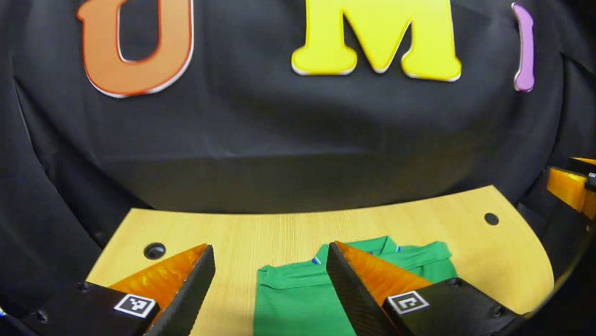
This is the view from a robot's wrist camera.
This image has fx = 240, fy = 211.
### What is the true 3D distance from point (327, 326) to point (306, 95) (mm)? Tell me briefly.
Straight-line distance, point (327, 326) to point (306, 95): 436 millimeters.

### Where along the depth axis is the green shirt located at (305, 317), counting from the camera (mm)? Answer in a sentence.
From the lens, the green shirt located at (305, 317) is about 316 millimeters away.

### So how far is point (442, 71) from the green shirt located at (305, 317) (mm)? Answer in a sentence.
distance from point (442, 71) to the green shirt located at (305, 317) is roughly 550 millimeters

### Let me know the depth of the wooden bench located at (239, 236). [mm] Answer in a sentence.
As far as I can tell, the wooden bench located at (239, 236) is 480 millimeters from the camera.

### Quick one: depth of point (430, 99) (mm)? Answer in a sentence.
The range from the camera to point (430, 99) is 381 millimeters.

